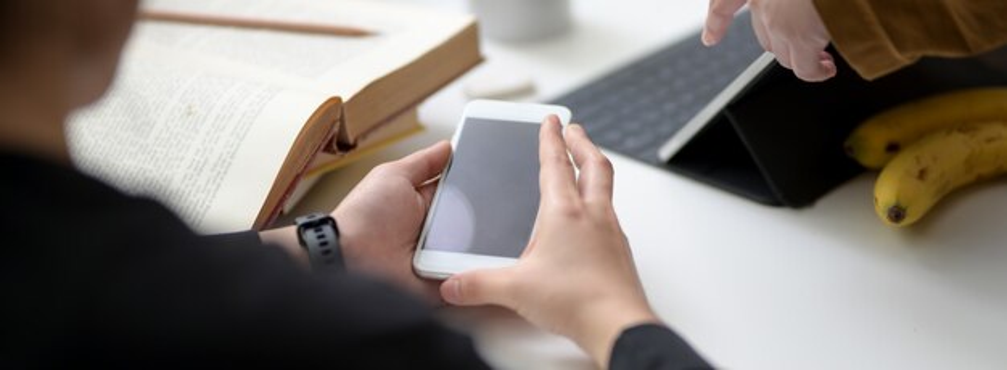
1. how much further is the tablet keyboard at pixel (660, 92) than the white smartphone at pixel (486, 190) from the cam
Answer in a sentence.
The difference in camera distance, the tablet keyboard at pixel (660, 92) minus the white smartphone at pixel (486, 190), is 7.6 in.
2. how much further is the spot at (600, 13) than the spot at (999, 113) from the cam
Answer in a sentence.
The difference in camera distance, the spot at (600, 13) minus the spot at (999, 113), is 12.2 in.
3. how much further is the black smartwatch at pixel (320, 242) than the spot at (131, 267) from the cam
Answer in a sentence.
The difference in camera distance, the black smartwatch at pixel (320, 242) minus the spot at (131, 267), is 10.4 in.
